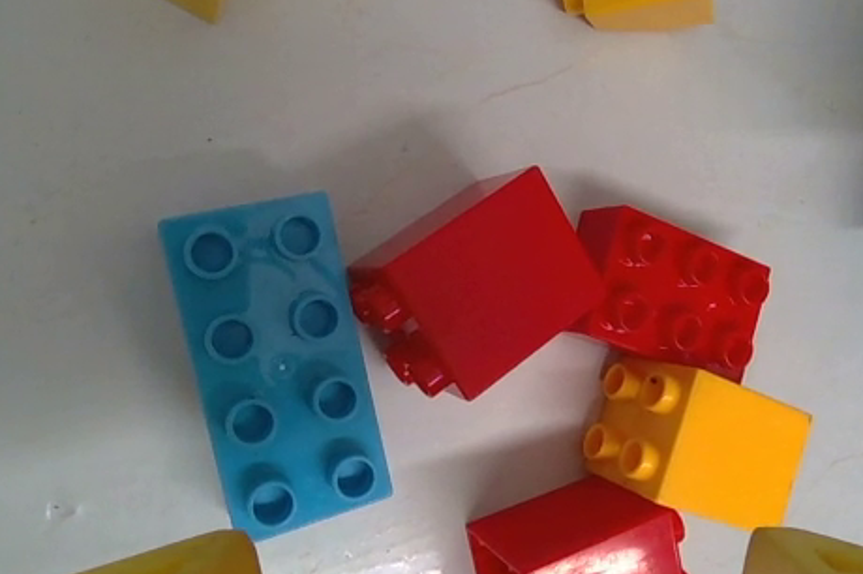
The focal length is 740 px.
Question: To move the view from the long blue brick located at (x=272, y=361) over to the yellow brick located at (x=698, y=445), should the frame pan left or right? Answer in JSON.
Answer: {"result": "right"}

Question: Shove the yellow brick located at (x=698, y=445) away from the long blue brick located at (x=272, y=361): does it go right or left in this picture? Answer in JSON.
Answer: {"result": "right"}

